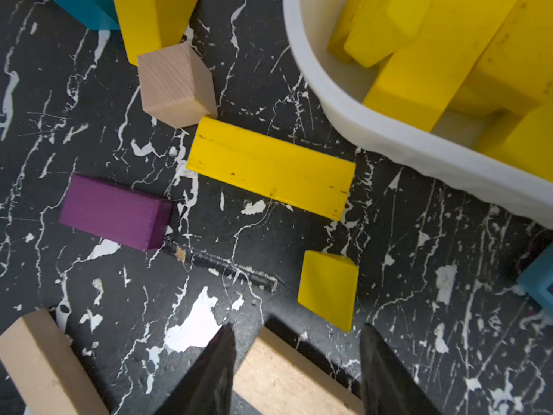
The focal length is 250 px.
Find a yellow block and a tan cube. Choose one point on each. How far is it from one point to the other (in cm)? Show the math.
Yellow block: at (262, 165), depth ≈ 13.5 cm
Tan cube: at (175, 77), depth ≈ 12.8 cm
Difference in the image plane ≈ 5.9 cm
Depth difference = 13.5 - 12.8 = 0.7 cm
Total distance = √(difference in the image plane² + depth difference²) = √(5.9² + 0.7²) = 5.9 cm
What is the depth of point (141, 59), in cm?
13.1
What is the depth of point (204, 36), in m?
0.16
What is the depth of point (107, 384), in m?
0.15
